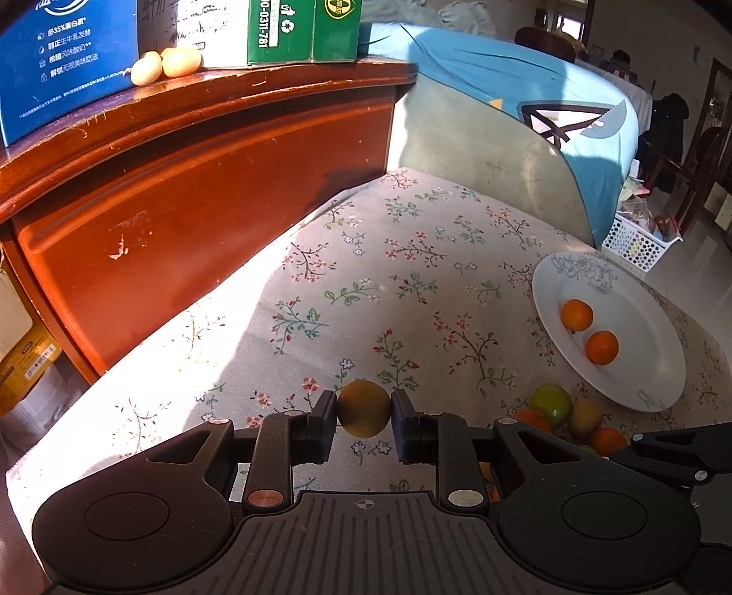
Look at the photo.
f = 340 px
Q: is the brown kiwi at pixel <364, 408> behind the point at <603, 162> depth-wise
(Y/N)
A: N
Q: Please tell me the depth of the point at <161, 206> as seen from the camera. In metres, please. A rough figure will do. Answer in a sentence.
A: I'd estimate 0.20 meters.
Q: Estimate, in the real 3D scene, the distance from the point at <205, 267> to the brown kiwi at pixel <364, 408>. In metres, please. A rough figure will do. Tell me briefly.
A: About 0.20 meters, straight-line.
Q: How much distance separates the camera from the point at <626, 315>? In metres, please. A rough figure will do. Tell me briefly.
A: 0.29 meters, roughly.
Q: I'm wondering how far the point at <161, 206> is from the point at <392, 405>. In metres, please. A rough figure will do. Tell me briefly.
A: About 0.20 meters, straight-line.
Q: Please determine how far apart the point at <603, 162> and the point at <319, 35> are. In metres, please. A rough figure will do. Tell me briefly.
A: 0.34 meters
Q: How far is the point at <319, 35> from me, looking through this camera? In metres, please. A rough figure will do. Answer in a sentence.
A: It's roughly 0.20 meters from the lens.
